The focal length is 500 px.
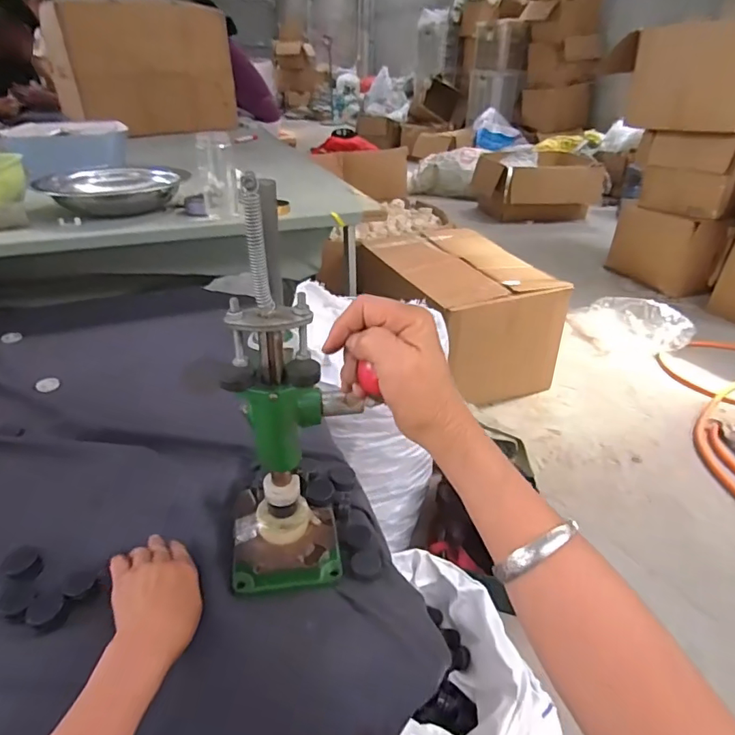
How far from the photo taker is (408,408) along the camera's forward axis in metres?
0.32

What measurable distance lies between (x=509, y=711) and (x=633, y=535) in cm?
66.9

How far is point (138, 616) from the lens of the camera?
0.45 metres

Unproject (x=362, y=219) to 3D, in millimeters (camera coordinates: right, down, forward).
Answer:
(-11, -327, 1106)

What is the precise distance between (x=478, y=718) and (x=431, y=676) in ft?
1.45

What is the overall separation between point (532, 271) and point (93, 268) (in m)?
1.23

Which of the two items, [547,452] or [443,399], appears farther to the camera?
[547,452]

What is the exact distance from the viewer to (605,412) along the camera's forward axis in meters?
1.65

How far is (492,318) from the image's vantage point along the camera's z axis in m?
1.42

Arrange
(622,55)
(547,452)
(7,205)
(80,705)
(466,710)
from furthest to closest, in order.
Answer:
1. (622,55)
2. (547,452)
3. (7,205)
4. (466,710)
5. (80,705)

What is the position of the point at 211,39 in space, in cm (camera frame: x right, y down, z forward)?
(-66.0, -139.1, 211.0)

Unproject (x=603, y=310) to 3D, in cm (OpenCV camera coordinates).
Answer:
(93.8, -22.7, 200.1)

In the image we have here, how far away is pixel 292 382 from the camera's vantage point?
1.538 ft

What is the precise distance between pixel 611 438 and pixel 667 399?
30.8 centimetres

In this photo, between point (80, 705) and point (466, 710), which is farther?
point (466, 710)

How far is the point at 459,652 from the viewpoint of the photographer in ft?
2.93

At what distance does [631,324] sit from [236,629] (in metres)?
1.90

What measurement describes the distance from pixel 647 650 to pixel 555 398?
1.48 meters

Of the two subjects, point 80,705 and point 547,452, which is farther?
point 547,452

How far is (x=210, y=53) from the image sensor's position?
2129 mm

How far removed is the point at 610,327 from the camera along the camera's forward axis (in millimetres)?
1982

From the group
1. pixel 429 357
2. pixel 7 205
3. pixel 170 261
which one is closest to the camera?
pixel 429 357

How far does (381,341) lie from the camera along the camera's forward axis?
0.31m
